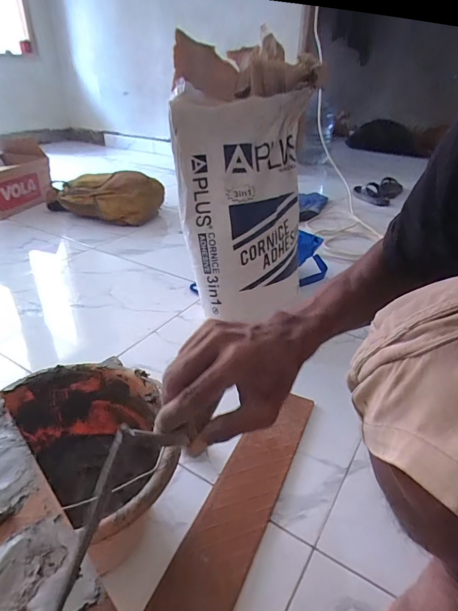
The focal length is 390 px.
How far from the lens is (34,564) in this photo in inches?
11.01

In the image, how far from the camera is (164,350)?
845 mm

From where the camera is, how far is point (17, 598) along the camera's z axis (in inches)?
10.19

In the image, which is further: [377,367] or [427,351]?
[377,367]

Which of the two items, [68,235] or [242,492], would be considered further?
[68,235]

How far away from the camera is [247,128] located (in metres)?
0.746

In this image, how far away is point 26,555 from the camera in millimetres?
286

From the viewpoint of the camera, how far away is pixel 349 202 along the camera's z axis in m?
1.746

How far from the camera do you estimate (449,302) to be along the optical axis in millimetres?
192

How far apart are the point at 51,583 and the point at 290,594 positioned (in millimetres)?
317

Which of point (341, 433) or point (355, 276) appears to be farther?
point (341, 433)

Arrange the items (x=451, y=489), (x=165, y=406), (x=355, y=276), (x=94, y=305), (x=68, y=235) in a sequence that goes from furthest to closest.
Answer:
(x=68, y=235) → (x=94, y=305) → (x=355, y=276) → (x=165, y=406) → (x=451, y=489)

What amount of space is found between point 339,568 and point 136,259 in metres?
1.010

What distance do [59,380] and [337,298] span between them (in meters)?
0.384

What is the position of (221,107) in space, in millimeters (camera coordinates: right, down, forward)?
(-15, -374, 731)

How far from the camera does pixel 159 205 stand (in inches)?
63.40

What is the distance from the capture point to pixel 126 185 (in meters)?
1.447

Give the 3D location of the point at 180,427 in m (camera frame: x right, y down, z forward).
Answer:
(-0.038, 0.094, 0.298)

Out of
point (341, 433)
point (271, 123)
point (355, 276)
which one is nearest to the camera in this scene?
point (355, 276)

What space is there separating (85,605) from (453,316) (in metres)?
0.282

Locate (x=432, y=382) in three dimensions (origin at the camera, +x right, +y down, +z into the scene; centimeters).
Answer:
(9.5, 3.6, 18.1)

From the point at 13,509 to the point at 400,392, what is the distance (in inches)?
12.56

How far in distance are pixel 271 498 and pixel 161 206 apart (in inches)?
52.94
